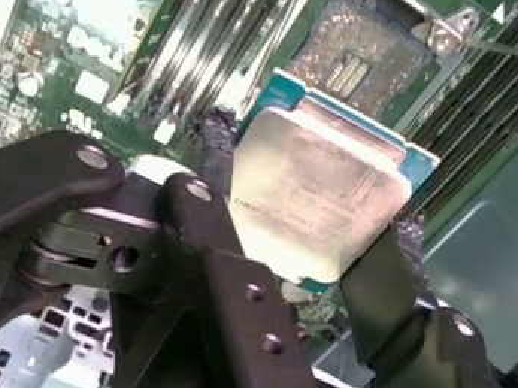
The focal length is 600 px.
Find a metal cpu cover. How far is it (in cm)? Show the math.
Position in the image: (318, 187)
Endpoints: (236, 152), (379, 233)
Size in pixels = sqrt((379 - 236)**2 + (233 - 152)**2) = 164 px
True size ~ 4.1 cm
Distance from the camera = focal length * true size / size in pixels = 600 * 4.1 / 164 = 15.0 cm
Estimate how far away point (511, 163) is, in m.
0.284
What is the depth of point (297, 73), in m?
0.262
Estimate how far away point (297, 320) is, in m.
0.351
